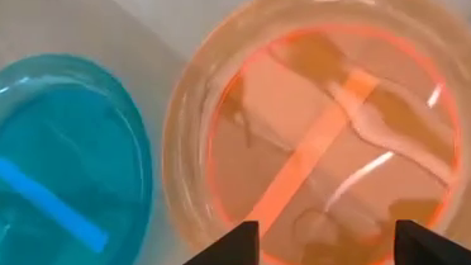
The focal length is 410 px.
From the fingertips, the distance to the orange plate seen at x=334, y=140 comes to nine centimetres.
